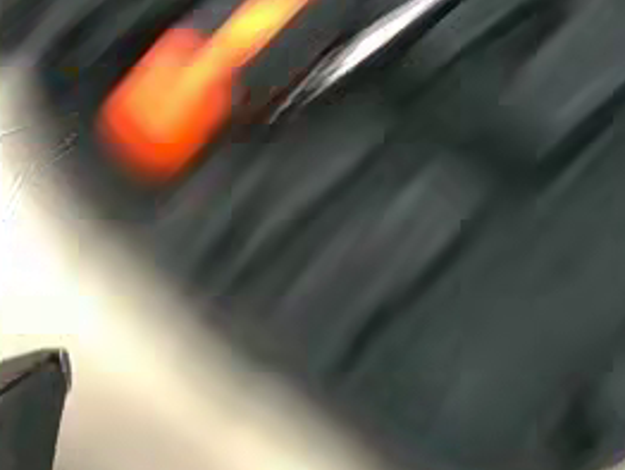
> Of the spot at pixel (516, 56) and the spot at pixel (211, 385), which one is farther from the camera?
The spot at pixel (516, 56), by depth.
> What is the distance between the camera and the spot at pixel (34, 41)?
Around 192 mm.
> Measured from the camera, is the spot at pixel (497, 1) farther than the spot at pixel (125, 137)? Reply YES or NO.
YES
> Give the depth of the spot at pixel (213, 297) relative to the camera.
Estimated at 179 mm.
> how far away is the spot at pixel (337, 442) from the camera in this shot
I'd estimate 175 mm.
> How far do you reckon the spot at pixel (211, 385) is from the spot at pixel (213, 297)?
The distance is about 17 mm.
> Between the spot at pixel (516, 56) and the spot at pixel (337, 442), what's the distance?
Estimated: 95 mm.
